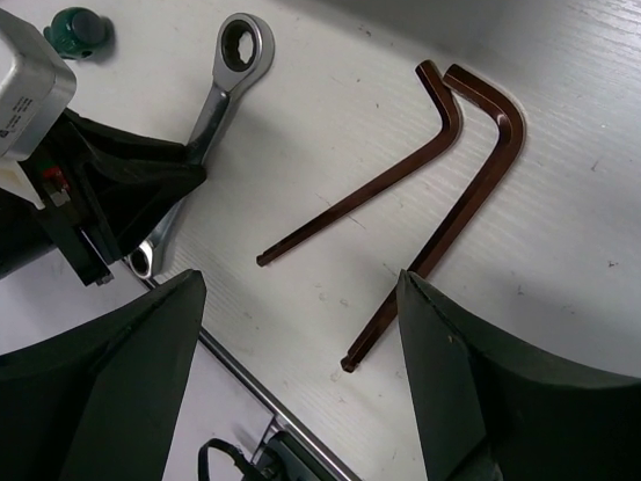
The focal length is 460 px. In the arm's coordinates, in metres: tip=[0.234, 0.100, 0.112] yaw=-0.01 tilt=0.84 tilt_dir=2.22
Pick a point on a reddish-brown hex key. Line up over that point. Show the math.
Reddish-brown hex key: pixel (476, 90)
Where the gripper would land: (421, 221)
Gap right in the picture: about 0.023 m
Gap up in the picture: about 0.064 m
Picture right, in the arm's axes = (cos(yaw), sin(yaw)) = (cos(-0.01), sin(-0.01)) = (1.000, -0.010)
Picture up, in the arm's axes = (-sin(yaw), cos(yaw)) = (0.010, 1.000)
Move = gap right * picture right + gap up * picture up = 0.023 * (1.000, -0.010) + 0.064 * (0.010, 1.000) = (0.024, 0.064) m
Goal = tip + move = (0.234, 0.100) + (0.024, 0.064) = (0.258, 0.164) m
Distance to move = sqrt(0.024^2 + 0.064^2) = 0.068 m
Already lined up (within 0.02 m)? 0.068 >= 0.02, so no
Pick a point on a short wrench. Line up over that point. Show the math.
Short wrench: pixel (234, 73)
Where the gripper would land: (421, 221)
Gap right in the picture: about -0.119 m
Gap up in the picture: about 0.076 m
Picture right, in the arm's axes = (cos(yaw), sin(yaw)) = (cos(-0.01), sin(-0.01)) = (1.000, -0.010)
Picture up, in the arm's axes = (-sin(yaw), cos(yaw)) = (0.010, 1.000)
Move = gap right * picture right + gap up * picture up = -0.119 * (1.000, -0.010) + 0.076 * (0.010, 1.000) = (-0.118, 0.077) m
Goal = tip + move = (0.234, 0.100) + (-0.118, 0.077) = (0.116, 0.177) m
Distance to move = sqrt((-0.118)^2 + 0.077^2) = 0.141 m
Already lined up (within 0.02 m)? 0.141 >= 0.02, so no
